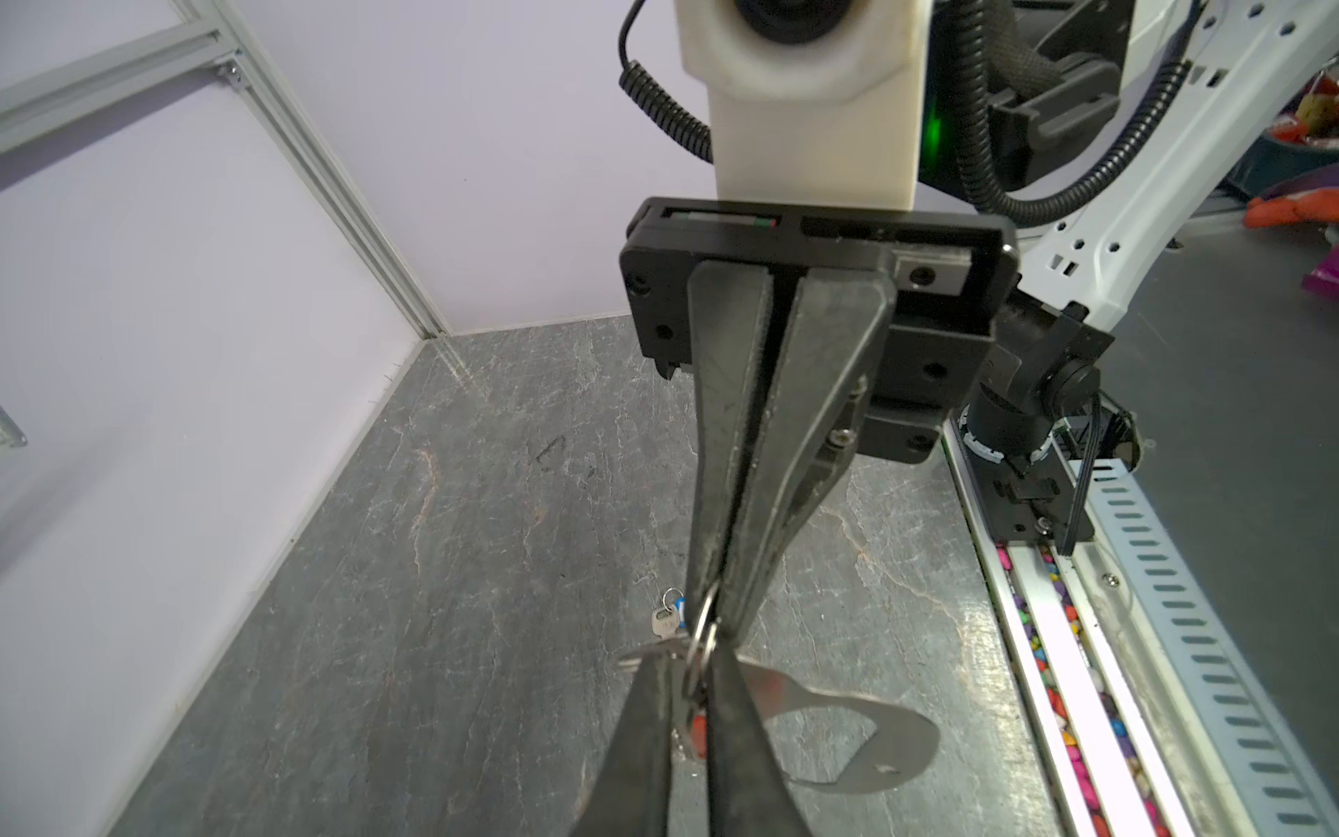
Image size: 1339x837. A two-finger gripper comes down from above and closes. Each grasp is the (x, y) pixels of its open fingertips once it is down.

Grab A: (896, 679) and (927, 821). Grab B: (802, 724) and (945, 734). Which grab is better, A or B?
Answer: A

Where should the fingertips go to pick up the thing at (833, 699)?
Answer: [[877, 674], [894, 836]]

